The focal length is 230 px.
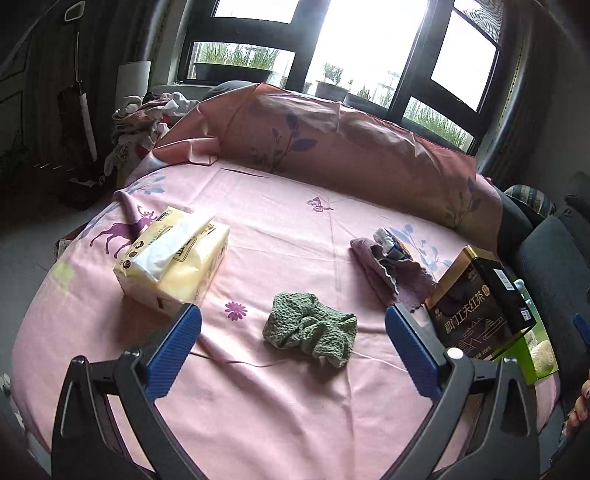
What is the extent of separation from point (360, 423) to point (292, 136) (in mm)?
574

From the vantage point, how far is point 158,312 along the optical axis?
0.197 meters

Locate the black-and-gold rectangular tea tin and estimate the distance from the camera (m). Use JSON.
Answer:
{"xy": [479, 307], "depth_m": 0.202}

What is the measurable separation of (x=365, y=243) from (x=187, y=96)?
3.660 ft

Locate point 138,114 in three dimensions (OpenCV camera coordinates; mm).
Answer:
(-392, -318, 396)

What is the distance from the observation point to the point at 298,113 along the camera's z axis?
50.7 centimetres

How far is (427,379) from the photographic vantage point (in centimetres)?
6.3

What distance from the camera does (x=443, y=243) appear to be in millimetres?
489

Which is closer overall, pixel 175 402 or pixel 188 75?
pixel 175 402

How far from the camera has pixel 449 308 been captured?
0.256 m

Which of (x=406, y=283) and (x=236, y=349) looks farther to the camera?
(x=406, y=283)

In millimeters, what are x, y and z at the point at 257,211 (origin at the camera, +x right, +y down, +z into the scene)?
(-66, -53, 381)

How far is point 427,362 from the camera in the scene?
0.213 feet

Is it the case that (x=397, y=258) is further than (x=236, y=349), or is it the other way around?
(x=397, y=258)

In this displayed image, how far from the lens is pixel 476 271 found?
22.0 cm

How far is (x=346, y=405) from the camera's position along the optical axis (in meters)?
0.175

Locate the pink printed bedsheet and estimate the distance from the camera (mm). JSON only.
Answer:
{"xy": [280, 229], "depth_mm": 361}

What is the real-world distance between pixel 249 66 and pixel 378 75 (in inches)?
28.24

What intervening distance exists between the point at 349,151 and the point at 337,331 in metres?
0.461
